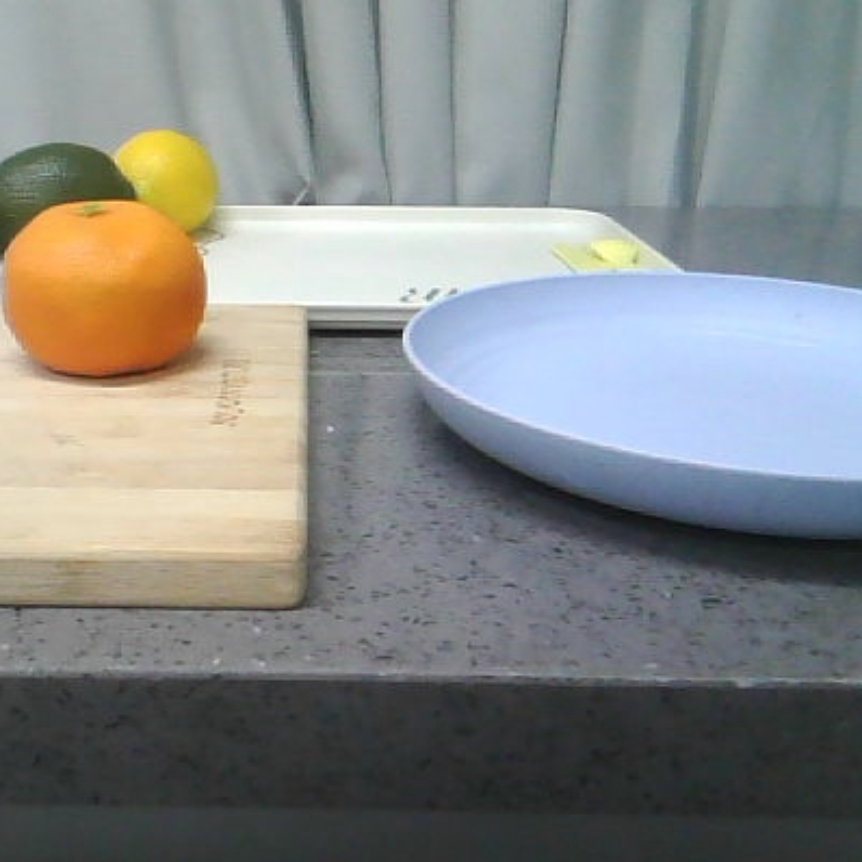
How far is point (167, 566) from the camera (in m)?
0.263
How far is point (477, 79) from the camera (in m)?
0.796
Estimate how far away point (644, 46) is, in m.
0.806
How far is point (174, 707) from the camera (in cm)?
24.8
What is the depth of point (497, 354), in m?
0.430
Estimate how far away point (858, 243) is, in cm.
86.1
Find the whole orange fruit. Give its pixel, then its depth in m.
(92, 289), 0.356 m
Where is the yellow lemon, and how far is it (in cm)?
(170, 172), 64.1 cm
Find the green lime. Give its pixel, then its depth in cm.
(29, 180), 58.5 cm
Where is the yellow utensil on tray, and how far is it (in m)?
(603, 254), 0.604 m
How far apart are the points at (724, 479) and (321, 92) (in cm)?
61.4
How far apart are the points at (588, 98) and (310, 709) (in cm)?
68.8
